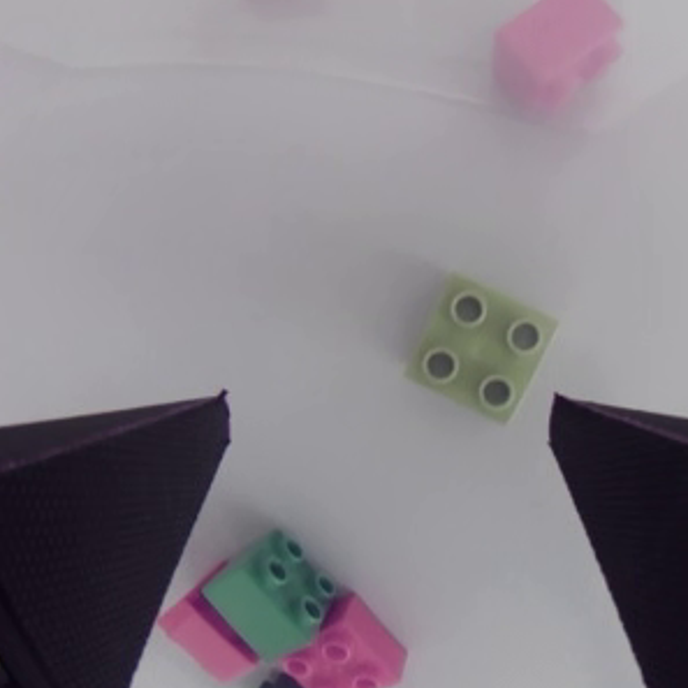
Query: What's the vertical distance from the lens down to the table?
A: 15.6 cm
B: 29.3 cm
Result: A: 15.6 cm
